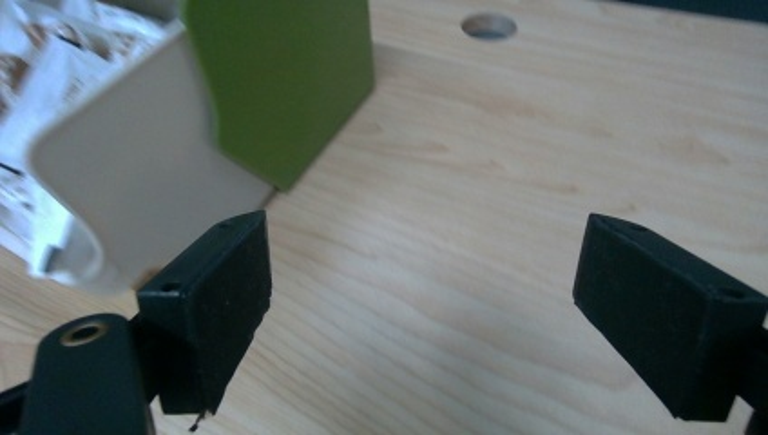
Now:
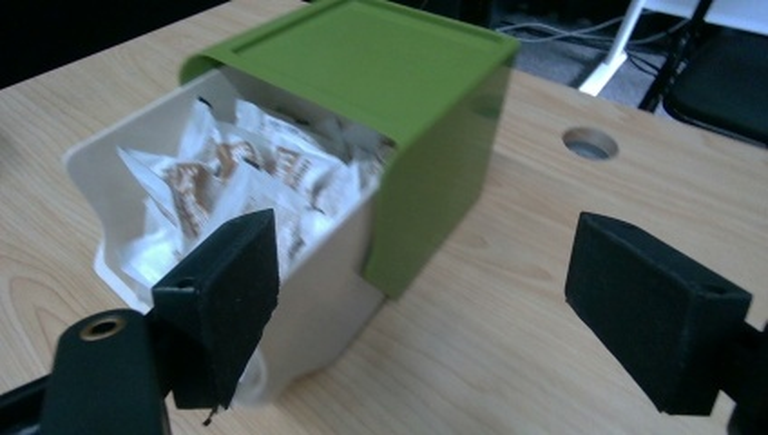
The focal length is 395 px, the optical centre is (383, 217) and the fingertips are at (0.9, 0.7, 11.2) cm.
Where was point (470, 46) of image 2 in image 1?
out of view
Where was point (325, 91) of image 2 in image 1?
out of view
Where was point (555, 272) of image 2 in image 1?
[450, 144]
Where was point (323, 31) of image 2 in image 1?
out of view
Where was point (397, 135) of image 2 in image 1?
out of view
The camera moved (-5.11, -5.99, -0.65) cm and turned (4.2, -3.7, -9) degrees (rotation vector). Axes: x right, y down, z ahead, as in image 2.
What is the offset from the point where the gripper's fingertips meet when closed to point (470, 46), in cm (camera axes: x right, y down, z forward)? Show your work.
Same point in image 1: out of view, so can't triangulate
Depth by eye: about 23.2 cm
Right of the camera = (x - centre x) * depth / focal length = (470 - 383) * 23.2 / 395 = 5.1 cm
Down from the camera = (y - centre y) * depth / focal length = (46 - 217) * 23.2 / 395 = -10.0 cm
Offset = (right, down, depth) - fingertips = (5.1, -10.0, 23.2) - (0.9, 0.7, 11.2) = (4.2, -10.7, 12.0) cm
If I closed now, would that point be between the fingertips? no
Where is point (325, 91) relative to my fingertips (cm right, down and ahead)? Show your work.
Same point in image 1: out of view, so can't triangulate
Depth by eye: about 19.4 cm
Right of the camera = (x - centre x) * depth / focal length = (325 - 383) * 19.4 / 395 = -2.8 cm
Down from the camera = (y - centre y) * depth / focal length = (91 - 217) * 19.4 / 395 = -6.2 cm
Offset = (right, down, depth) - fingertips = (-2.8, -6.2, 19.4) - (0.9, 0.7, 11.2) = (-3.7, -6.9, 8.2) cm
If I closed now, would that point be between the fingertips? no
